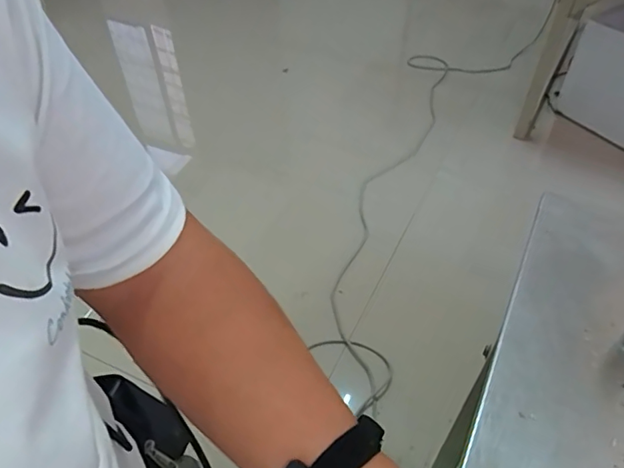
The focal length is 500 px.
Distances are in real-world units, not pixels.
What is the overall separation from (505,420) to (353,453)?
0.468 ft

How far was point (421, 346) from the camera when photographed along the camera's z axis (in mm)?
1704

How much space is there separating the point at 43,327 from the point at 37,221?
0.046m

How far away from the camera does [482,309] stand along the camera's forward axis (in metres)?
1.573

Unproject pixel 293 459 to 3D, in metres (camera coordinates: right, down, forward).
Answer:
(-0.011, 0.131, 0.289)

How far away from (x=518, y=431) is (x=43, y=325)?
1.060 feet

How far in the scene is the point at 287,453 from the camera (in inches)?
11.40

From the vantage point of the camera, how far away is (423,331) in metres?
1.705

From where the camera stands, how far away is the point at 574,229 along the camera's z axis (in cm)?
49.8

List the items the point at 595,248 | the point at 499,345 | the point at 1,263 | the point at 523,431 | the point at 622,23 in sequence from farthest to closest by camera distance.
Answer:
the point at 622,23 > the point at 595,248 > the point at 499,345 > the point at 523,431 > the point at 1,263

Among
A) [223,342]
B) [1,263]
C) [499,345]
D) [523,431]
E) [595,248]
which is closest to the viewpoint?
[1,263]

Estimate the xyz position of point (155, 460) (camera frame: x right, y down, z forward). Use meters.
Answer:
(-0.136, 0.199, 0.441)

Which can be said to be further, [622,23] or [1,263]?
[622,23]

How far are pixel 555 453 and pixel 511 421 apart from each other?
0.035m

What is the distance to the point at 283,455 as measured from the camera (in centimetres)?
28.9

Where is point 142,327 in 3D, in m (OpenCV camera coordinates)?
(-0.107, 0.059, 0.320)

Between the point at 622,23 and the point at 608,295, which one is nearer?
the point at 608,295

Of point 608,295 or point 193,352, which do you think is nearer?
point 193,352

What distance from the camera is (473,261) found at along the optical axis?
5.212ft

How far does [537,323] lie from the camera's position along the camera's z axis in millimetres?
423

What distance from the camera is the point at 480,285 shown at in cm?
157.2

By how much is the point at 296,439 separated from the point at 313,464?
0.056 feet

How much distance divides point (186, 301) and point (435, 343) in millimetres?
1478
